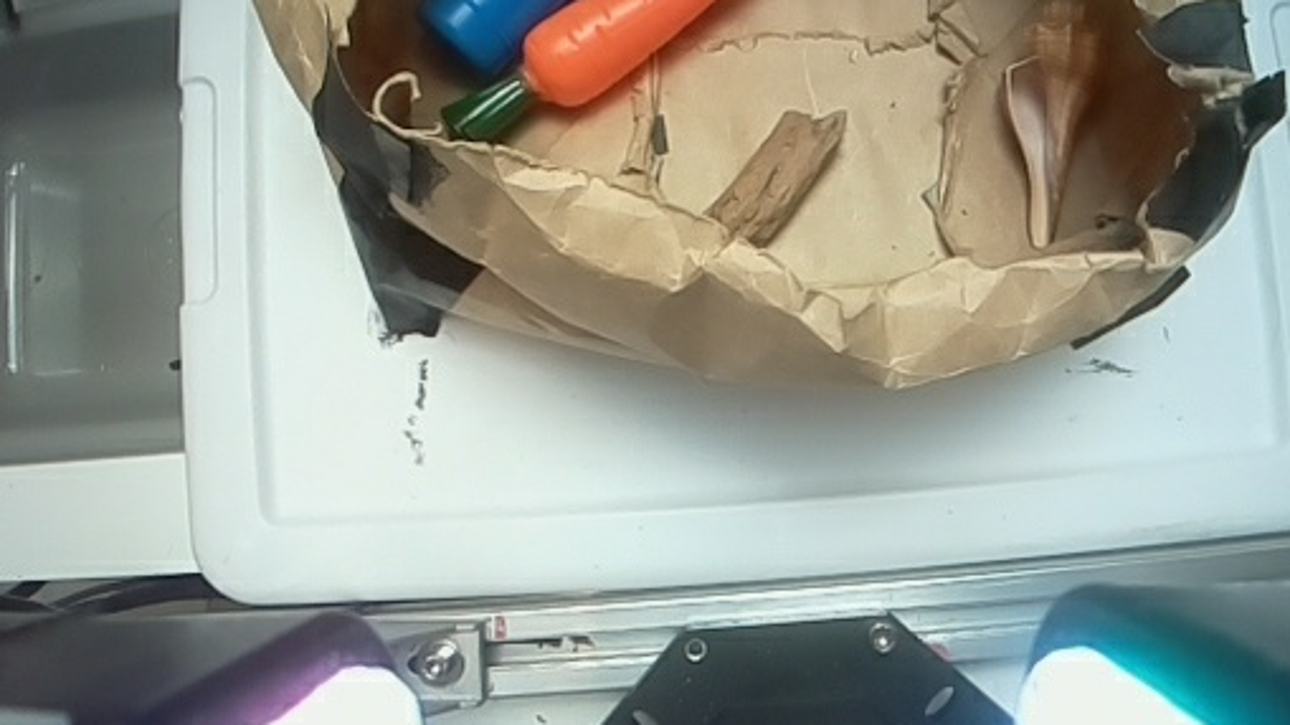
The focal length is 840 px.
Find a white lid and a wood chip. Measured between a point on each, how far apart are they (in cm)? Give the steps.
White lid: at (756, 470), depth ≈ 29.6 cm
Wood chip: at (776, 171), depth ≈ 29.7 cm
Difference in the image plane ≈ 10.6 cm
Depth difference = 29.7 - 29.6 = 0.1 cm
Total distance = sqrt(difference in the image plane^2 + depth difference^2) = sqrt(10.6^2 + 0.1^2) = 10.6 cm
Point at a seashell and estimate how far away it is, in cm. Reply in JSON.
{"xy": [1050, 117], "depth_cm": 28.5}
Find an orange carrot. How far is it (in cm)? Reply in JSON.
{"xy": [652, 11], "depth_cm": 27.6}
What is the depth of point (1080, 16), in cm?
27.5
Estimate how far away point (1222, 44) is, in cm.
19.0
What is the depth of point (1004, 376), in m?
0.293
